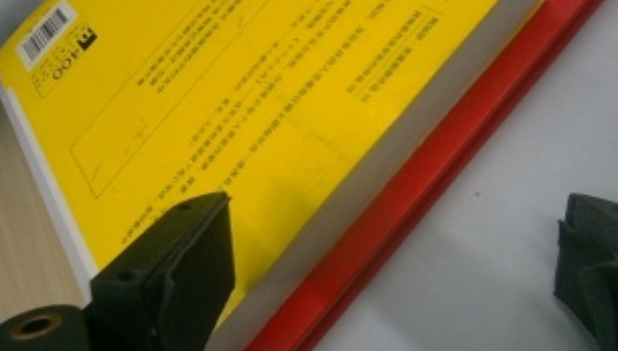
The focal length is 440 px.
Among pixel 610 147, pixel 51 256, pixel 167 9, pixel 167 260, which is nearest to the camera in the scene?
pixel 167 260

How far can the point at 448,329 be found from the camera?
10.4 centimetres

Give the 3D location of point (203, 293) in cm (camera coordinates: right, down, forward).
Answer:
(-1.9, 2.1, 8.0)

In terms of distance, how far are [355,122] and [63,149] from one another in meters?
0.12

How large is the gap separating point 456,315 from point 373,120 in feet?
0.17

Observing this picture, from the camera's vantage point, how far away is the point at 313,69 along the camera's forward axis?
0.12 meters

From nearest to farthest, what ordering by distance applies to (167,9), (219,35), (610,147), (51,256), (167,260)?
(167,260) → (610,147) → (219,35) → (167,9) → (51,256)

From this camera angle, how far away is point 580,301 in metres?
0.08

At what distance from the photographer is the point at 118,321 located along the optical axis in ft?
0.22

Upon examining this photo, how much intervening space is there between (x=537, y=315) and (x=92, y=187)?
5.49 inches

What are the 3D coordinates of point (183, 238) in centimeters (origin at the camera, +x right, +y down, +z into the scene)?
(-2.1, 1.1, 7.8)

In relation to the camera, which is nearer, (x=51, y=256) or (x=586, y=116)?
(x=586, y=116)

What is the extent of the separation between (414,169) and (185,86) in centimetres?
8.2

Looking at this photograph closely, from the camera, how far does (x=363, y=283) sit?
0.12m

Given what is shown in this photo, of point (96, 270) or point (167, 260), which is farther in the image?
point (96, 270)

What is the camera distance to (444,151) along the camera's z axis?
4.51 inches

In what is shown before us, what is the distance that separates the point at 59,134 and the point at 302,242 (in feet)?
0.40

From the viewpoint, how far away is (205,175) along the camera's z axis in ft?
0.41

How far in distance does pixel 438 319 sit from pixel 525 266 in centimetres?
2.5

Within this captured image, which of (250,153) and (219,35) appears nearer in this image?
(250,153)

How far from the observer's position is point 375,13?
121mm

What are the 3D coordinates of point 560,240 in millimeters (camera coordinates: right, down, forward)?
(50, 13, 82)

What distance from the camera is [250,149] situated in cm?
12.4
